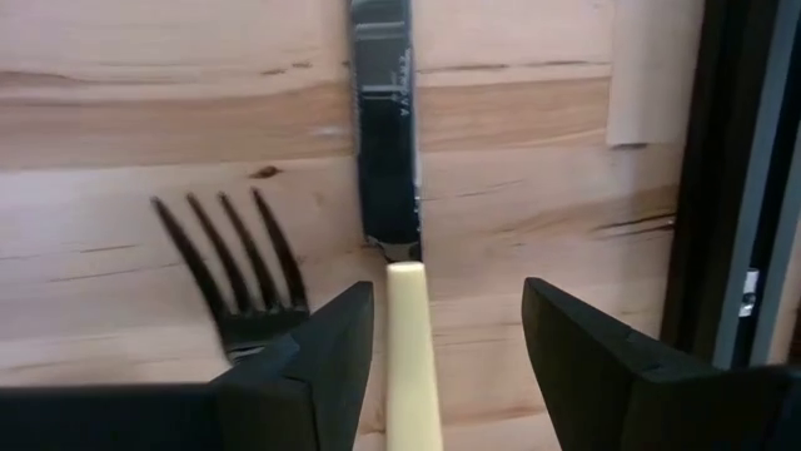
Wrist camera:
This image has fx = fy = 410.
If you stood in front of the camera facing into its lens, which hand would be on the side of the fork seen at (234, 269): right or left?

Right

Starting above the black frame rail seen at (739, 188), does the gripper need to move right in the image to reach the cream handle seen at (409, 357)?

No

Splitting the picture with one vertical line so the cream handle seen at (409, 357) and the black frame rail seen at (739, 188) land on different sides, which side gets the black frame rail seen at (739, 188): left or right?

Right

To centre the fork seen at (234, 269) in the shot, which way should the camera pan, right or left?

Left

